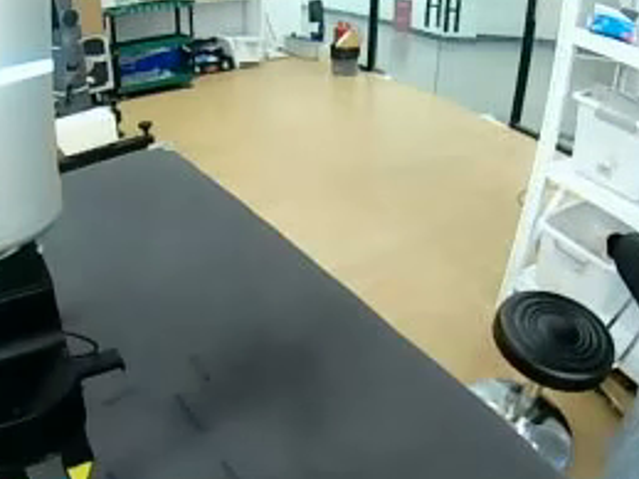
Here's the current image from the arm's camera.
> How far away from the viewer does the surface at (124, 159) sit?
84.7 centimeters
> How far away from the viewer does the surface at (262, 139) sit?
291.6 centimeters
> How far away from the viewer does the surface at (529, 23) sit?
295.5 centimeters
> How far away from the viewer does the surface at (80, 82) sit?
240.4 centimeters
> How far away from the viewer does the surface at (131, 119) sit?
321.8 centimeters
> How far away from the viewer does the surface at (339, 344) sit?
48.9 centimeters
